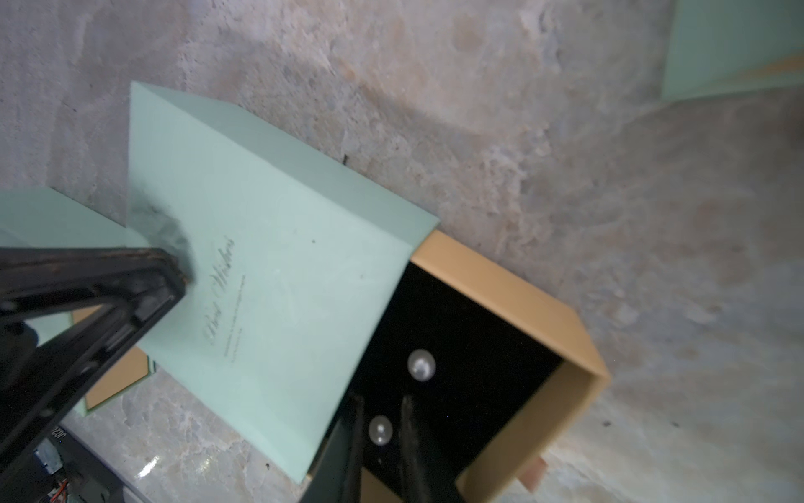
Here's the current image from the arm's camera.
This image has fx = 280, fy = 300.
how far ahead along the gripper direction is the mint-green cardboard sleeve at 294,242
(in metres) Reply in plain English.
Counting only the direction the gripper points, the mint-green cardboard sleeve at 294,242 is ahead of the jaw tips by 0.007 m.

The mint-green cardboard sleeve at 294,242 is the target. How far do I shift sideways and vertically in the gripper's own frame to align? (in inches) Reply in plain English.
The alignment correction needed for the mint-green cardboard sleeve at 294,242 in the gripper's frame is 1.0 in left and 2.2 in up.

